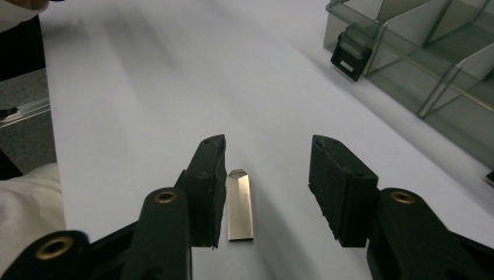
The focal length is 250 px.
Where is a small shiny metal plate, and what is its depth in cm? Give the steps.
Position in the image: (240, 230)
Opposite edges: (238, 169), (241, 239)
Size in the image = √((241 - 238)² + (239 - 169)²) = 70 px
Real size ≈ 3.8 cm
Distance = focal length · real size / size in the image = 250 · 3.8 / 70 = 13.6 cm
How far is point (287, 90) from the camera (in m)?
0.187
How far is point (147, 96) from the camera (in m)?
0.192
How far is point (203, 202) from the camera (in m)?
0.065
